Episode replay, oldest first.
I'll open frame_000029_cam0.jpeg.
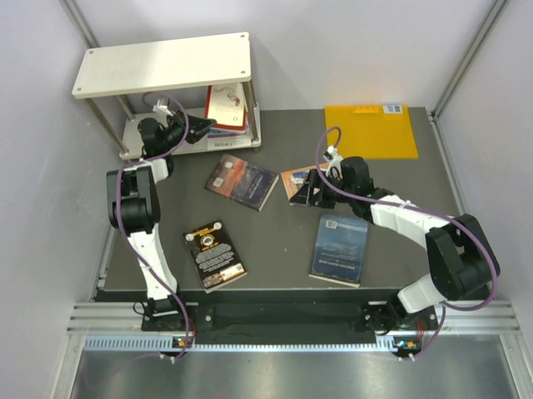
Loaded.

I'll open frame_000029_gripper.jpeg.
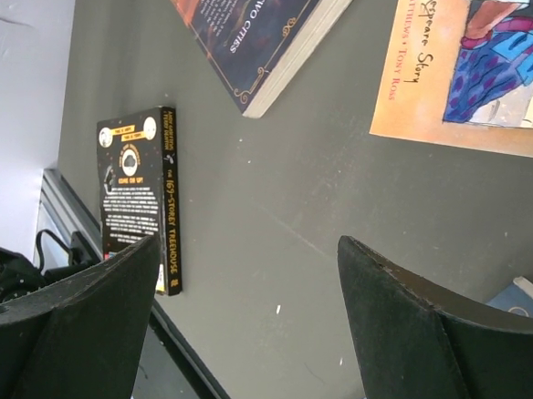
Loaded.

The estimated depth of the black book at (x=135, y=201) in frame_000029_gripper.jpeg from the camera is 40 centimeters.
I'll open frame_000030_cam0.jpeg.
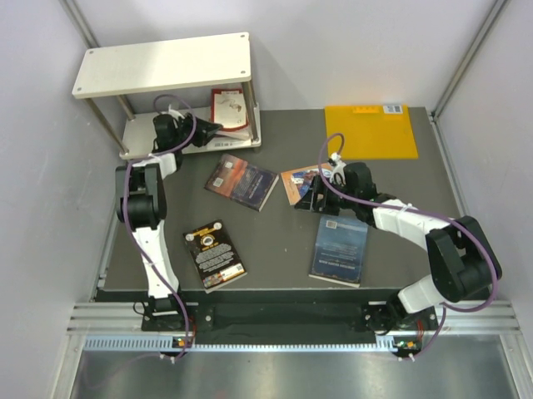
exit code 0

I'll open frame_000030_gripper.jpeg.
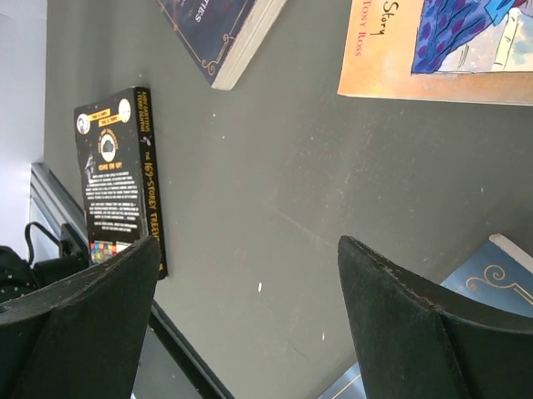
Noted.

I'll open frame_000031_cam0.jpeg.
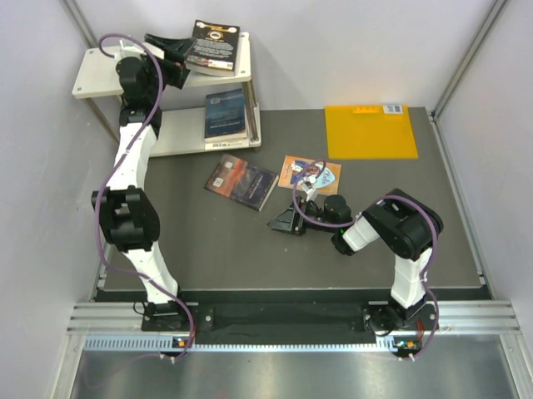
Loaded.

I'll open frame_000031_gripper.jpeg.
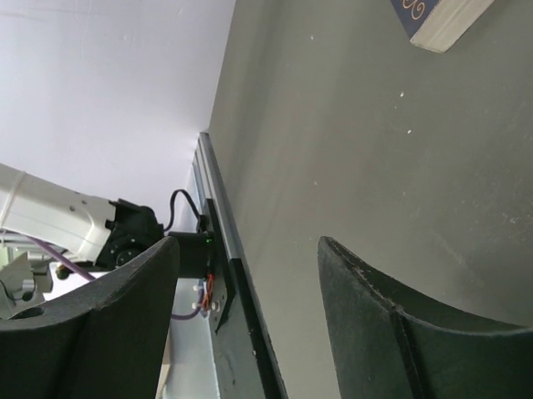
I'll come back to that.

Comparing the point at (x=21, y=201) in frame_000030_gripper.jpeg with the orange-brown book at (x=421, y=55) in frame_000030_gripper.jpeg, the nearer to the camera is the orange-brown book at (x=421, y=55) in frame_000030_gripper.jpeg.
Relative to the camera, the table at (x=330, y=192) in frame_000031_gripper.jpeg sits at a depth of 24 centimeters.
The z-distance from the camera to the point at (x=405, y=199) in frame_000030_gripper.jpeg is 19 centimeters.
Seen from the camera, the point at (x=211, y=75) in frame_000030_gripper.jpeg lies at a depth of 26 centimeters.
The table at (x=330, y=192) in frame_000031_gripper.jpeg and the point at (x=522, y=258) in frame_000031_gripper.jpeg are 13 centimeters apart.
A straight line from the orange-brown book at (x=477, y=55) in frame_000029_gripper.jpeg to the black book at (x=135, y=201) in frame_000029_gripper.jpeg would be 34 centimeters long.
